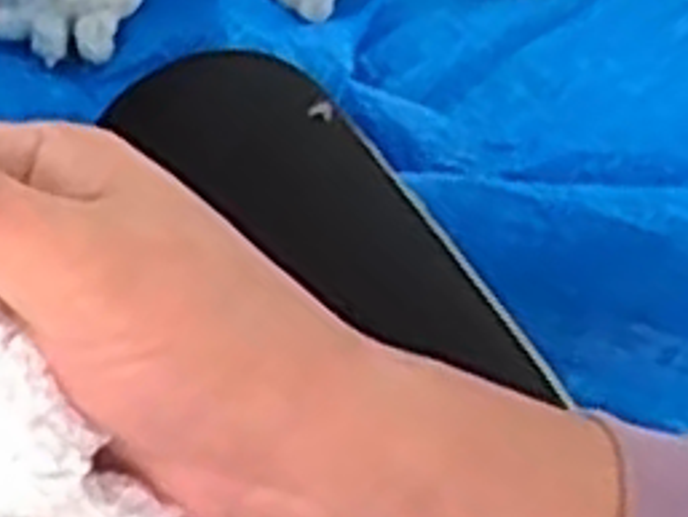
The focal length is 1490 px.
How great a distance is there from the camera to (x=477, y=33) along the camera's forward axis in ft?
3.957

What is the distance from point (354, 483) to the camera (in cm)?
32.9

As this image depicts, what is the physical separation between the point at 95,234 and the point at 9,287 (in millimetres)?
21

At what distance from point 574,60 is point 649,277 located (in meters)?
0.271

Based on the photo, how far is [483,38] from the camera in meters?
1.206

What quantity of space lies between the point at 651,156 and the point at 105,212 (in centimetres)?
88.4

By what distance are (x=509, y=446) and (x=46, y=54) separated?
2.854 ft

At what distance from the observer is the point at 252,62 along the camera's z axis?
0.621m

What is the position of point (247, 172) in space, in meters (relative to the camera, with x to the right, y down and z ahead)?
(-0.041, -0.036, 0.631)

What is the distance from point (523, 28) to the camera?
1.218 meters

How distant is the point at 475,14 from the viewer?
1.219m

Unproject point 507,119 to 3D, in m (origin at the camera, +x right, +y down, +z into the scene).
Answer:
(0.120, -0.106, 1.163)

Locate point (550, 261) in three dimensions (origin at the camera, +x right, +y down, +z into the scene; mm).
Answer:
(128, 1, 992)

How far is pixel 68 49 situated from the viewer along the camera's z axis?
114.6 centimetres

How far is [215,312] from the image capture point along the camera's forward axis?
1.018ft

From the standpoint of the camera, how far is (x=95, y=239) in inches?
11.83

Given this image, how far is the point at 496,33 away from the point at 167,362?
943 millimetres

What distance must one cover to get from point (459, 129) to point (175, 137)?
1.725 ft
